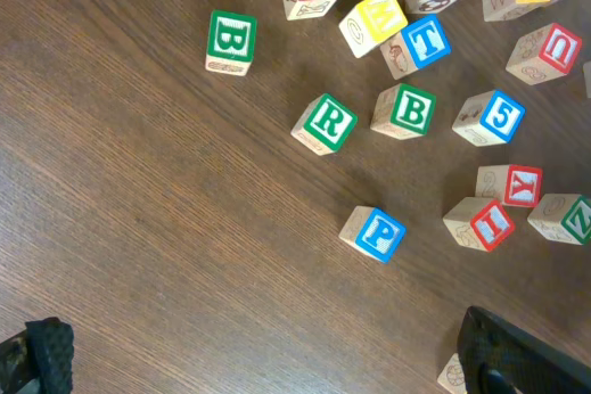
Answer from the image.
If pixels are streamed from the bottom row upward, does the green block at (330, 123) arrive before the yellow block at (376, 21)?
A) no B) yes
B)
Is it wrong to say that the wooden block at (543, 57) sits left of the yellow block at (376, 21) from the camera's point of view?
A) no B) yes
B)
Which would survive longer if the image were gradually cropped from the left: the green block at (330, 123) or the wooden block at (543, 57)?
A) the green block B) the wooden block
B)
